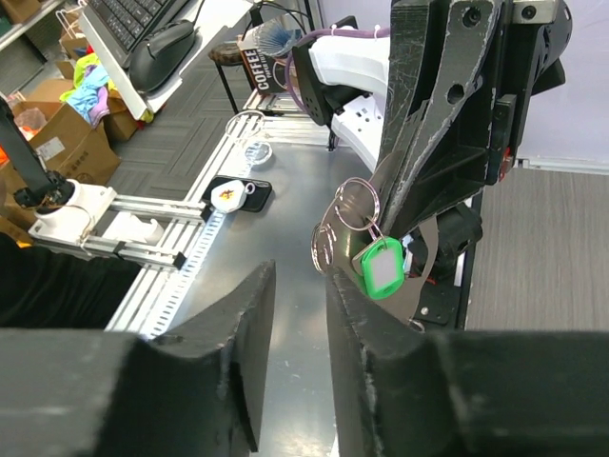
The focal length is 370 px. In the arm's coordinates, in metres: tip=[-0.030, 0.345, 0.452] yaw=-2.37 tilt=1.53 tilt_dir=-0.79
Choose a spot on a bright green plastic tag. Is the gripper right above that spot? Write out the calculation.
Bright green plastic tag: pixel (383, 259)
Spot straight below the gripper: (379, 438)
Gap right in the image ~ 0.034 m
Gap up in the image ~ 0.022 m
Image right, in the arm's axes = (cos(yaw), sin(yaw)) = (cos(-2.37), sin(-2.37)) = (-0.717, -0.697)
Image up, in the arm's axes = (-sin(yaw), cos(yaw)) = (0.697, -0.717)
Move = gap right * image right + gap up * image up = 0.034 * (-0.717, -0.697) + 0.022 * (0.697, -0.717) = (-0.009, -0.039) m
Goal = tip + move = (-0.030, 0.345) + (-0.009, -0.039) = (-0.039, 0.306) m
Distance to move = sqrt((-0.009)**2 + (-0.039)**2) = 0.040 m
Lined up (within 0.02 m)? 0.040 >= 0.02, so no
